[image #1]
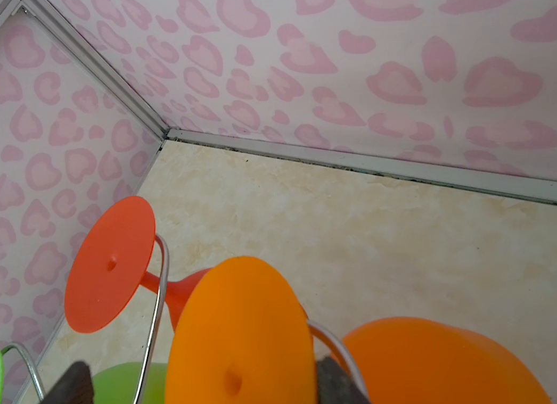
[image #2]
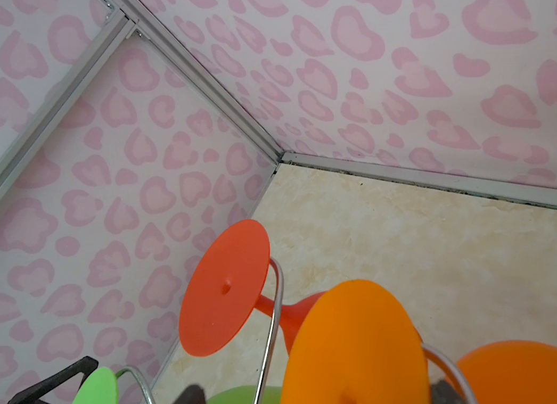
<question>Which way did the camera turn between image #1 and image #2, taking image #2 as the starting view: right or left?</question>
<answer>right</answer>
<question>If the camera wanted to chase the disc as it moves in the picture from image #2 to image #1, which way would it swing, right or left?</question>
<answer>left</answer>
